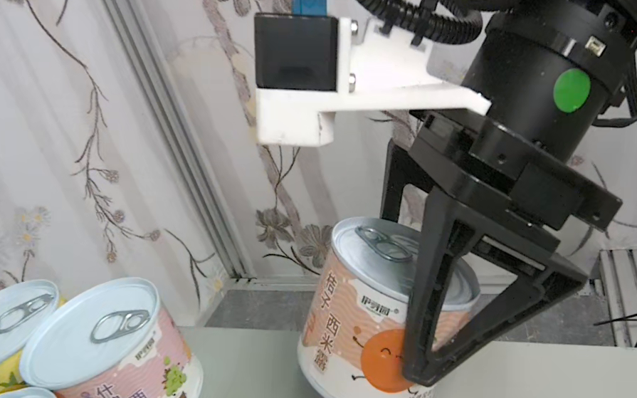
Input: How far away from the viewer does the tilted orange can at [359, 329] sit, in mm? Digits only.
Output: 196
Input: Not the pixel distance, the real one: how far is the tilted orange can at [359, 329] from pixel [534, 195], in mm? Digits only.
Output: 86
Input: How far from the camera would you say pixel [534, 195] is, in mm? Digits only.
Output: 166
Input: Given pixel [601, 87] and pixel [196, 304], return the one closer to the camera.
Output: pixel [601, 87]
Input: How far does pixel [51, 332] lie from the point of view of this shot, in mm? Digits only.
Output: 276
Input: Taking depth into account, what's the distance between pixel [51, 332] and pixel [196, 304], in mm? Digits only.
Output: 740
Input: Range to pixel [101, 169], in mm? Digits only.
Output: 819
